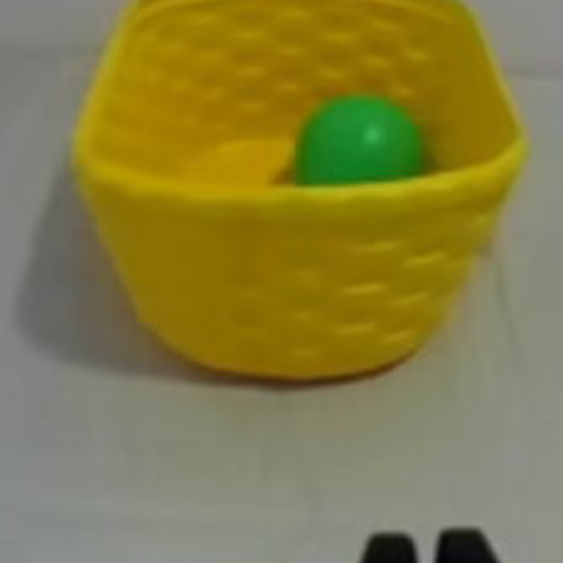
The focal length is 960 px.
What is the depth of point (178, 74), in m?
0.505
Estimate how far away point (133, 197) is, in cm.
35.6
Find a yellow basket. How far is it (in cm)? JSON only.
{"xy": [301, 274], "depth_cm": 38.6}
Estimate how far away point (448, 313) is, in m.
0.501
